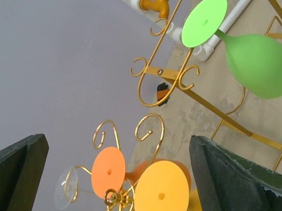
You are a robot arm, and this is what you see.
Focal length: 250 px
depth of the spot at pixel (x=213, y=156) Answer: About 11.2 cm.
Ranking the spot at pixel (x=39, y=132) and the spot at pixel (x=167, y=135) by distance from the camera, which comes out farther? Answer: The spot at pixel (x=167, y=135).
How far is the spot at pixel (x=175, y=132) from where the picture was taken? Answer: About 75.0 cm.
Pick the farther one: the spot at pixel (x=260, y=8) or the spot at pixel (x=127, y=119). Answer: The spot at pixel (x=127, y=119).
